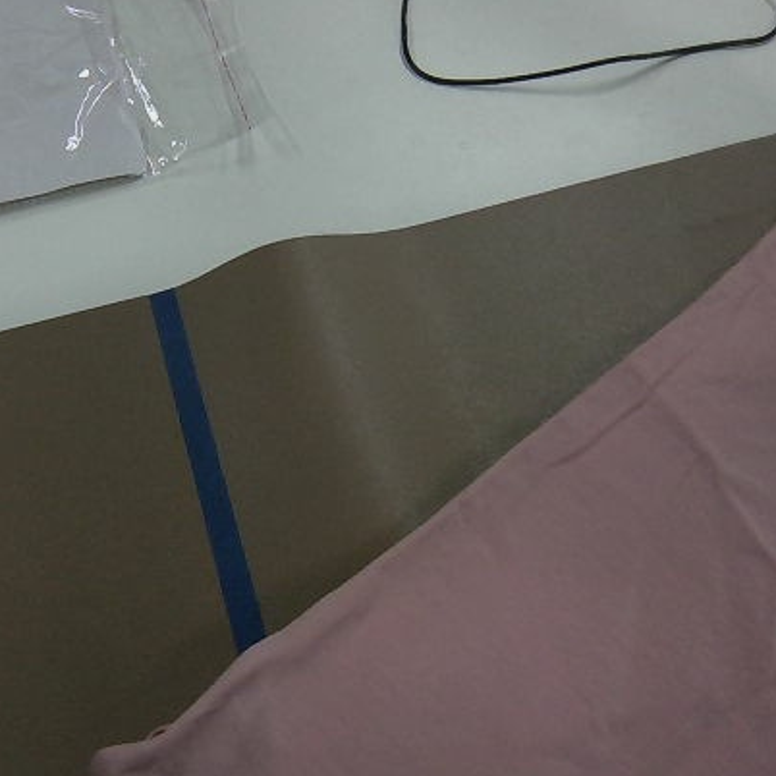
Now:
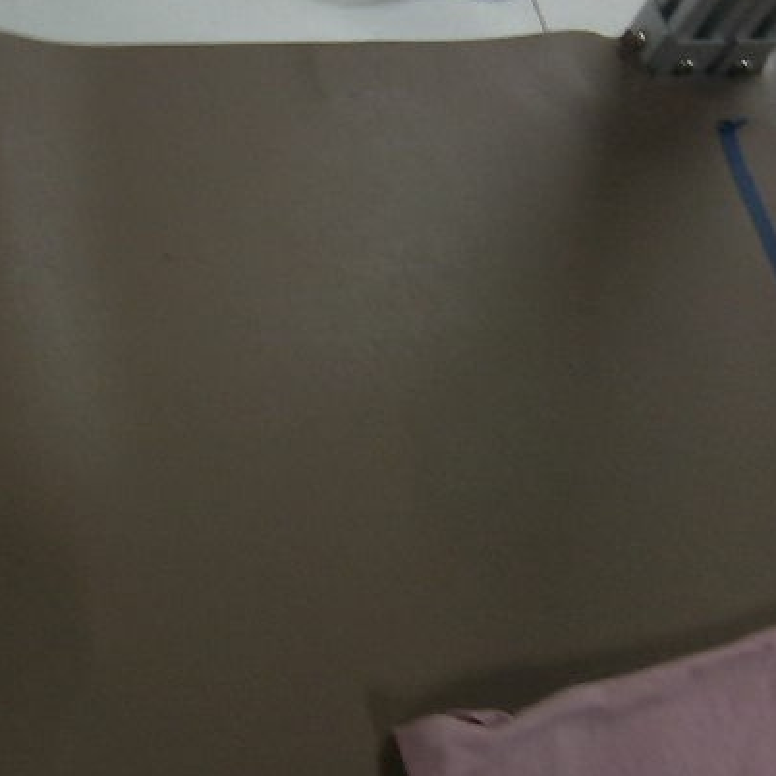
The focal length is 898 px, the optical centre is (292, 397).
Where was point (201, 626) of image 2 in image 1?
out of view
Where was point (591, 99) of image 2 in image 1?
out of view
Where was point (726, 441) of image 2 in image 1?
out of view
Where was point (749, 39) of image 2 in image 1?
out of view
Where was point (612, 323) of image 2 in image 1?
out of view
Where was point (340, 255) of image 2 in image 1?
out of view
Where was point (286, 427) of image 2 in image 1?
out of view
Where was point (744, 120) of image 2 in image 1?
out of view
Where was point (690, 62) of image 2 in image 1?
out of view
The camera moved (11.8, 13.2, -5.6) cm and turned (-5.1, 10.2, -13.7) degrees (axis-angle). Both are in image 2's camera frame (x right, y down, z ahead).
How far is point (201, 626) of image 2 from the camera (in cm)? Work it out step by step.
Same point in image 1: out of view, so can't triangulate
Estimated depth ≈ 29.8 cm
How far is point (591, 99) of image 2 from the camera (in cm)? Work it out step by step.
Same point in image 1: out of view, so can't triangulate
Estimated depth ≈ 43.6 cm
